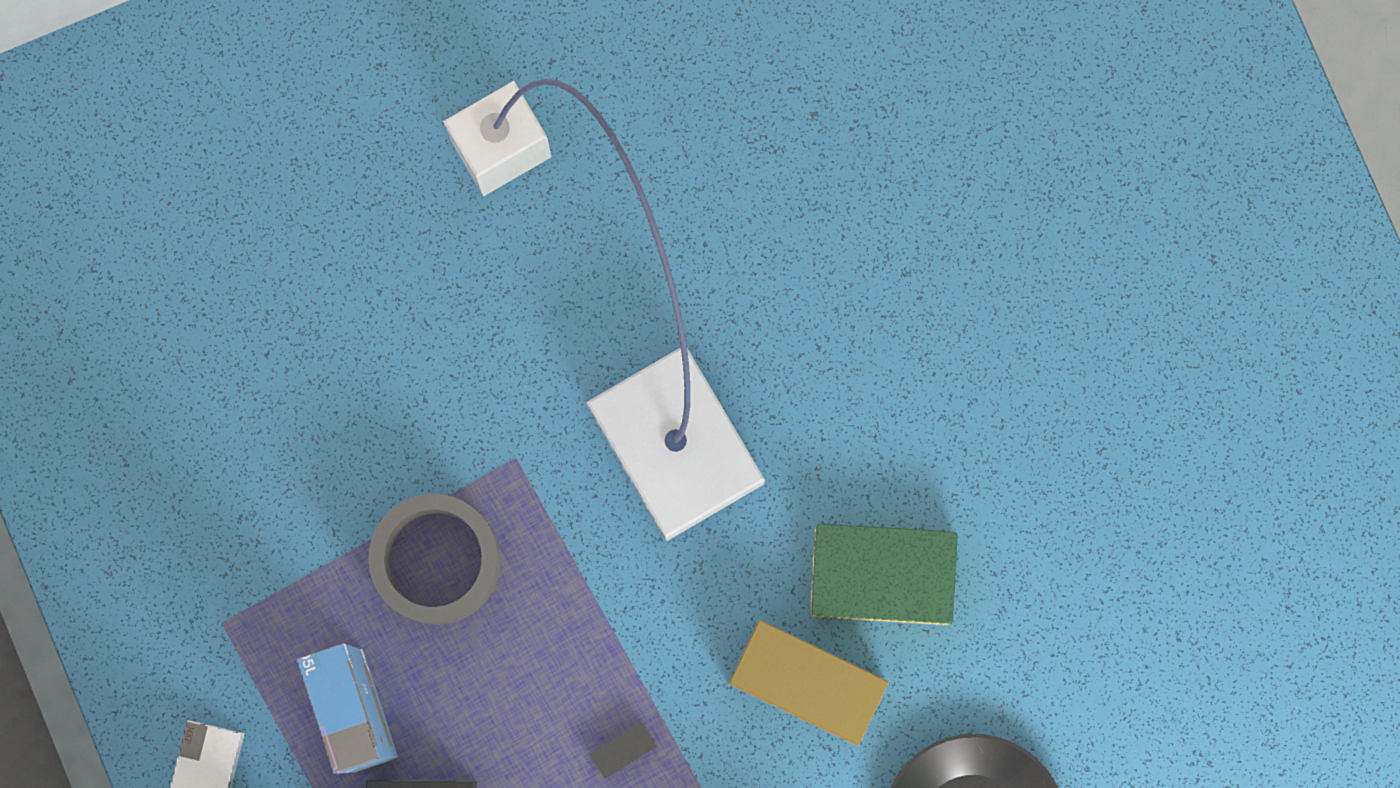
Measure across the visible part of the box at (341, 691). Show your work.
Real size ≈ 9.2 cm
Endpoints: (327, 648), (366, 767)
Size in the image = sqrt((366 - 327)^2 + (767 - 648)^2) = 125 px
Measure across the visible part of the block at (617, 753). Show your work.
Real size ≈ 4.8 cm
Endpoints: (597, 766), (649, 734)
Size in the image = sqrt((649 - 597)^2 + (766 - 734)^2) = 61 px
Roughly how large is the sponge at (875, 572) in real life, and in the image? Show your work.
Real size ≈ 11.1 cm
Endpoints: (813, 569), (955, 578)
Size in the image = sqrt((955 - 813)^2 + (578 - 569)^2) = 142 px
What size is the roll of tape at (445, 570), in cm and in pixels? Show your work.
Real size ≈ 10.2 cm
Endpoints: (388, 513), (480, 605)
Size in the image = sqrt((480 - 388)^2 + (605 - 513)^2) = 130 px
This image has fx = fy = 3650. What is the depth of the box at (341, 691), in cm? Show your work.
Distance from the camera = focal length * real size / size in the image = 3650 * 9.2 / 125 = 268.6 cm
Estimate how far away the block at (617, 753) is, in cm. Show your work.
Distance from the camera = focal length * real size / size in the image = 3650 * 4.8 / 61 = 287.2 cm
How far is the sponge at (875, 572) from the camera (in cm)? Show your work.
Distance from the camera = focal length * real size / size in the image = 3650 * 11.1 / 142 = 285.3 cm
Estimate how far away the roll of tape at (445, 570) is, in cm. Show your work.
Distance from the camera = focal length * real size / size in the image = 3650 * 10.2 / 130 = 286.4 cm
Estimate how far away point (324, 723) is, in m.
2.695
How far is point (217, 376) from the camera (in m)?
2.898
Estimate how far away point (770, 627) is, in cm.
282.4
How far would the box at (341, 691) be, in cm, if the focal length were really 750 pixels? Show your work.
Distance from the camera = focal length * real size / size in the image = 750 * 9.2 / 125 = 55.2 cm
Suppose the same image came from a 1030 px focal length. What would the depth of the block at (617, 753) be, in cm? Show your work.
Distance from the camera = focal length * real size / size in the image = 1030 * 4.8 / 61 = 81.0 cm
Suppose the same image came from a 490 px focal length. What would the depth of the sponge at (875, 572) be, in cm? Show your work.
Distance from the camera = focal length * real size / size in the image = 490 * 11.1 / 142 = 38.3 cm
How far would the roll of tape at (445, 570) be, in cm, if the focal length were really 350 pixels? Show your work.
Distance from the camera = focal length * real size / size in the image = 350 * 10.2 / 130 = 27.5 cm
